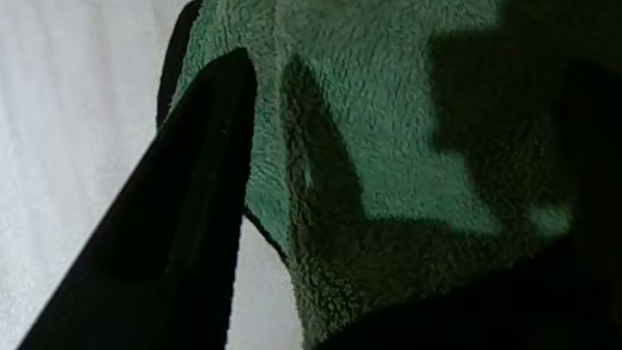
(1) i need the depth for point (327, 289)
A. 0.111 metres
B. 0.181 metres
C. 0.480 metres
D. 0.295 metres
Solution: A
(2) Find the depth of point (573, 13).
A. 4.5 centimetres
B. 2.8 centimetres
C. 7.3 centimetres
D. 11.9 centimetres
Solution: D
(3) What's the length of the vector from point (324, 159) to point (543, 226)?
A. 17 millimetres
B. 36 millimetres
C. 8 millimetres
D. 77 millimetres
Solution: B
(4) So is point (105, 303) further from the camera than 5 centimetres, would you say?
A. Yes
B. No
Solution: A
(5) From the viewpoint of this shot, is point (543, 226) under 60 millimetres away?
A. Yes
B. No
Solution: B
